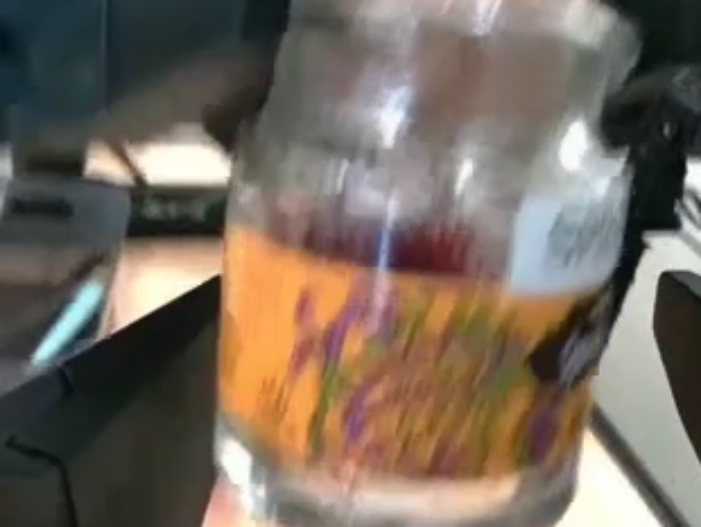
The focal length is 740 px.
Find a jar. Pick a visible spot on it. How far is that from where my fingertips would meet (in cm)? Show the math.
Where the fingertips would meet: at (456, 302), depth ≈ 11.0 cm
Jar: at (428, 234), depth ≈ 6.3 cm
Ahead = object depth − fingertip depth = 6.3 − 11.0 = -4.7 cm
Right of the fingertips ≈ -0.7 cm
Down from the fingertips ≈ -1.4 cm
Straight-line distance = √(ahead² + right² + down²) = √((-4.7)² + (-0.7)² + (-1.4)²) = 5.0 cm
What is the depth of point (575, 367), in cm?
7.2
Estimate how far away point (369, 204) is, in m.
0.063
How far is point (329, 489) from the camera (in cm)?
6.9
